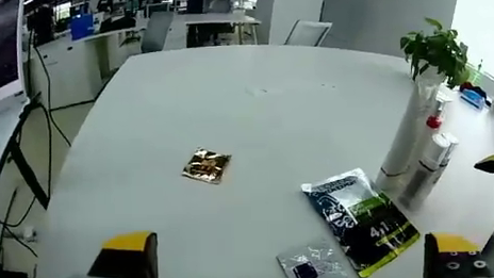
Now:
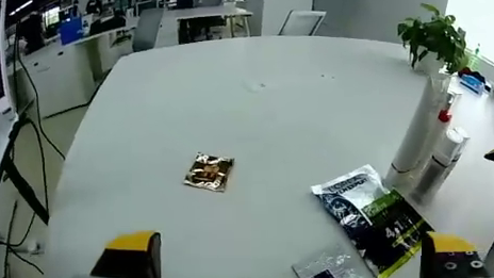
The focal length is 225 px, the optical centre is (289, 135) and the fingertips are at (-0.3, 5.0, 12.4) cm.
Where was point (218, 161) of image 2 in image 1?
[216, 156]
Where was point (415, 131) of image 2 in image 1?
[404, 136]
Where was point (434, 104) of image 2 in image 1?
[422, 110]
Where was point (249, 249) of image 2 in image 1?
[238, 238]
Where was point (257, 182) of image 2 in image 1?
[250, 178]
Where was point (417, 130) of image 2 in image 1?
[406, 135]
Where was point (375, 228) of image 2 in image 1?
[360, 227]
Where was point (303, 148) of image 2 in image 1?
[297, 150]
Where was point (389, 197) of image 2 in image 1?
[376, 199]
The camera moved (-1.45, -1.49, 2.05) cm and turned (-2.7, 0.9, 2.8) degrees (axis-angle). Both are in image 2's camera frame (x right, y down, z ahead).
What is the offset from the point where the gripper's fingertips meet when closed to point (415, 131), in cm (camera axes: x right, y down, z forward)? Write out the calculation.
Match in image 1: (404, 136)
Lens distortion: too large to triangulate
Depth by eye ≈ 26.8 cm
Right of the camera ≈ 16.8 cm
Down from the camera ≈ -0.6 cm
From the fingertips = (right, down, depth) − fingertips = (16.8, -0.6, 26.8) − (-0.3, 5.0, 12.4) = (17.1, -5.6, 14.4) cm
Between the fingers? no
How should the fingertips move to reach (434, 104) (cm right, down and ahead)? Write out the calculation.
Match in image 1: (422, 110)
Lens distortion: too large to triangulate
Depth by eye ≈ 24.3 cm
Right of the camera ≈ 18.5 cm
Down from the camera ≈ -4.0 cm
From the fingertips = (right, down, depth) − fingertips = (18.5, -4.0, 24.3) − (-0.3, 5.0, 12.4) = (18.8, -9.0, 11.9) cm
Between the fingers? no
